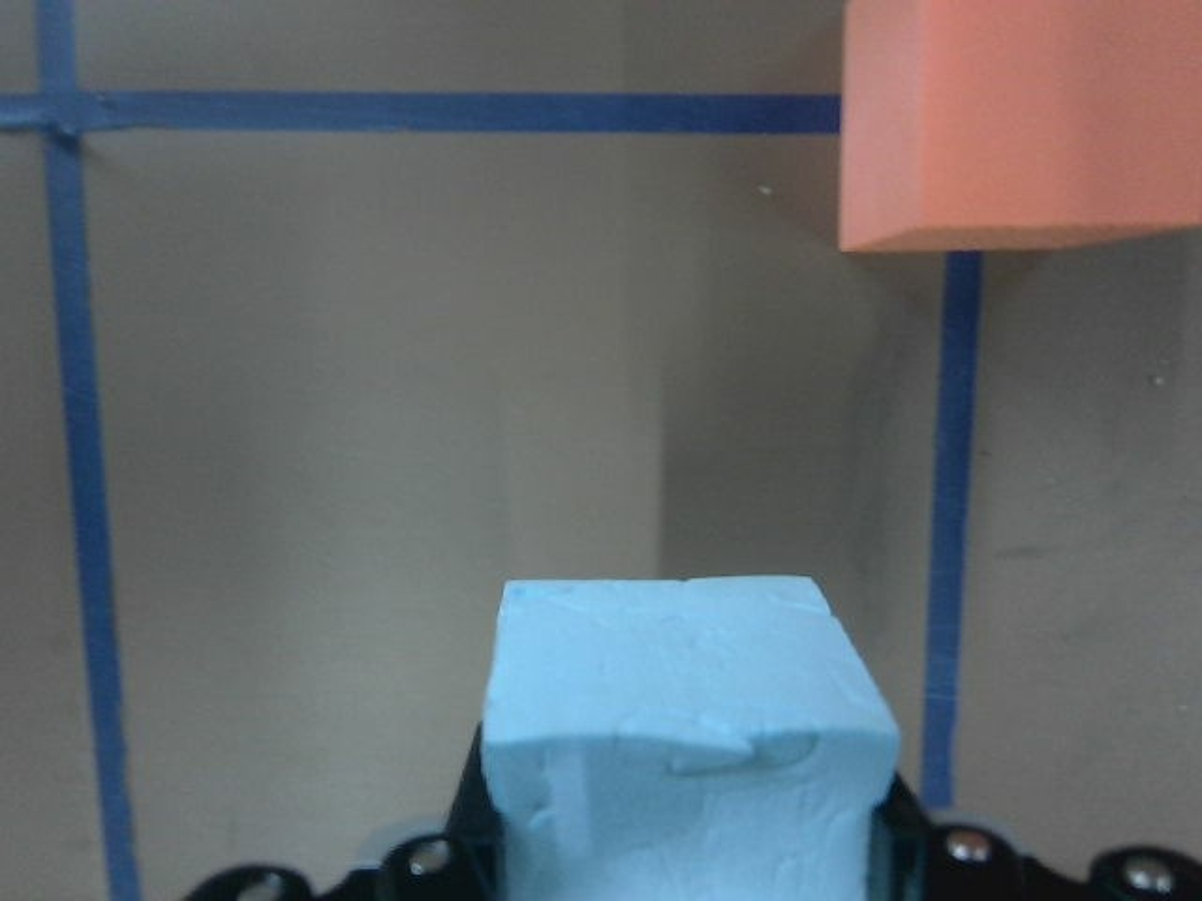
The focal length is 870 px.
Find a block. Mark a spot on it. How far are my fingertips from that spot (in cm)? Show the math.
Where the fingertips would meet: at (669, 765), depth ≈ 16.0 cm
Block: at (690, 736), depth ≈ 13.4 cm
Forward = object depth - fingertip depth = 13.4 - 16.0 = -2.6 cm
Right of the fingertips ≈ 0.1 cm
Down from the fingertips ≈ -1.4 cm
Distance = √(forward² + right² + down²) = √((-2.6)² + 0.1² + (-1.4)²) = 3.0 cm
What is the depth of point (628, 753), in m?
0.13
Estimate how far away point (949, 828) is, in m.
0.11
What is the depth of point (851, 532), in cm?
24.5
